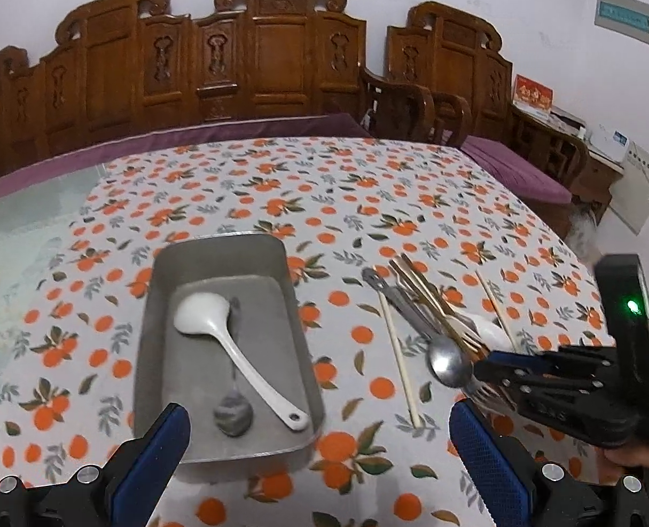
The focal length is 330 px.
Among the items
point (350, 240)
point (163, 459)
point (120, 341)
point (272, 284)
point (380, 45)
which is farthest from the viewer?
point (380, 45)

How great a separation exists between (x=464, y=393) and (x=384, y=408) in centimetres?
7.9

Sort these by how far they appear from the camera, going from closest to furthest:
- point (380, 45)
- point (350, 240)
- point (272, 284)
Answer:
point (272, 284) < point (350, 240) < point (380, 45)

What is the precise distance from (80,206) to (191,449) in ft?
1.566

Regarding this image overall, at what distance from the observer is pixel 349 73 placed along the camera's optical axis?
1.218 meters

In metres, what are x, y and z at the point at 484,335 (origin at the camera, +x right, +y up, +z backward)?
(0.161, -0.068, -0.296)

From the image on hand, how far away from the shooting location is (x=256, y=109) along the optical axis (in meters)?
1.199

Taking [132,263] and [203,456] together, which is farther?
[132,263]

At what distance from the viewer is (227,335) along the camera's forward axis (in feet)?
0.862

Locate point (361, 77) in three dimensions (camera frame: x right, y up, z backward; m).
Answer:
(0.152, 0.781, -1.207)

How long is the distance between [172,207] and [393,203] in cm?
33.4

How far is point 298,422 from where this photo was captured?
0.212m

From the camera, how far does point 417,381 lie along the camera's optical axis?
0.263m

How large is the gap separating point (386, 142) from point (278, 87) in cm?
69.3

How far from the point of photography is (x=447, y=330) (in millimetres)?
294

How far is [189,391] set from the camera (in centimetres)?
23.3

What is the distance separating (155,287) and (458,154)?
772mm

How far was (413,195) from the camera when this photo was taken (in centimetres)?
53.5

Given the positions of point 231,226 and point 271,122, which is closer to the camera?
point 231,226

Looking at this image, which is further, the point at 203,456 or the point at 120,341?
the point at 120,341

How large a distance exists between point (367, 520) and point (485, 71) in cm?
179.1

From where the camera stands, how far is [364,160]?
24.89 inches

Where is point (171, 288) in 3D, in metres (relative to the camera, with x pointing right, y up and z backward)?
(-0.154, -0.021, -0.305)
